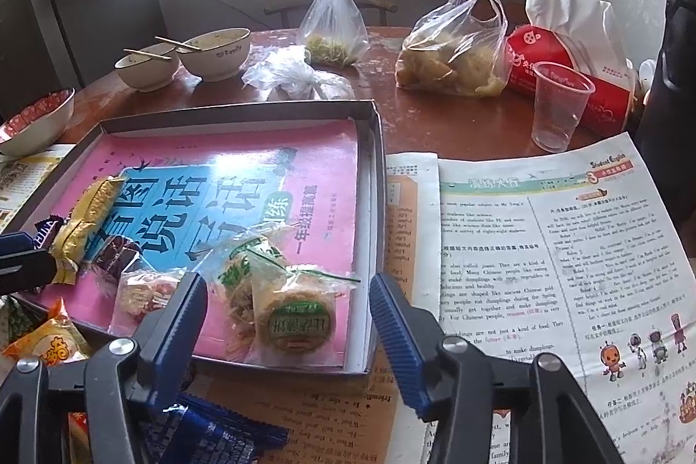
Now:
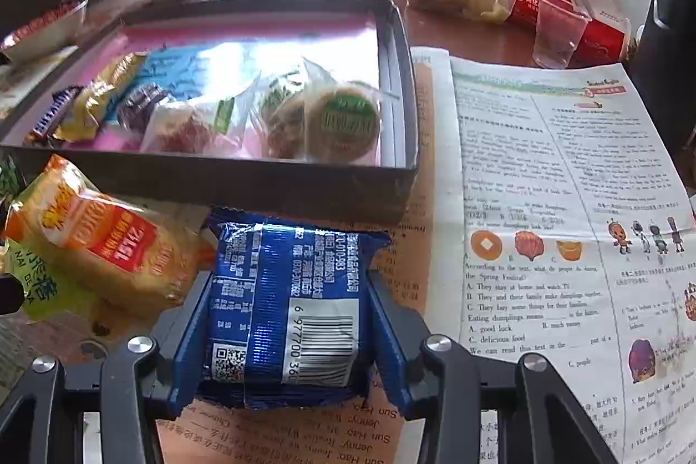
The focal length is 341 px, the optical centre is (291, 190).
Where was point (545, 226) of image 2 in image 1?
hidden
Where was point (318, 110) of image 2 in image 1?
[266, 319]
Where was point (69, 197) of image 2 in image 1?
hidden
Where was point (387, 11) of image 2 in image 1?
[369, 115]
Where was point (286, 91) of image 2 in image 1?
[245, 266]
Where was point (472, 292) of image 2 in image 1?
hidden
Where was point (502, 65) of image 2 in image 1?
[497, 160]
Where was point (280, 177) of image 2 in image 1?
[236, 372]
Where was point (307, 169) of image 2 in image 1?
[260, 371]
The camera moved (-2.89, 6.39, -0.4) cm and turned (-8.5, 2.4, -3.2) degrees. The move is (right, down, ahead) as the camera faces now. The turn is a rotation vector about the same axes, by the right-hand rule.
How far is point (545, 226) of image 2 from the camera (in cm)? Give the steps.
Same point in image 1: hidden, so can't triangulate
Depth ≈ 15.3 cm
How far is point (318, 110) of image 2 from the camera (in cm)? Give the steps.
Same point in image 1: (266, 319)
Lens distortion: small
With the camera's turn undone = (266, 319) rotated by (8.5, -2.4, 3.2) degrees = (247, 262)
Parallax in y = 262 - 110 = 152 px
Pixels from centre = 262 - 190 = 72 px
Depth = (focal length · move down - pixels from centre · move ahead) / parallax = (341 · 6.39 - 72 · (-0.4)) / 152 = (2178.99 - (-28.8)) / 152 = 2207.79 / 152 = 14.5 cm
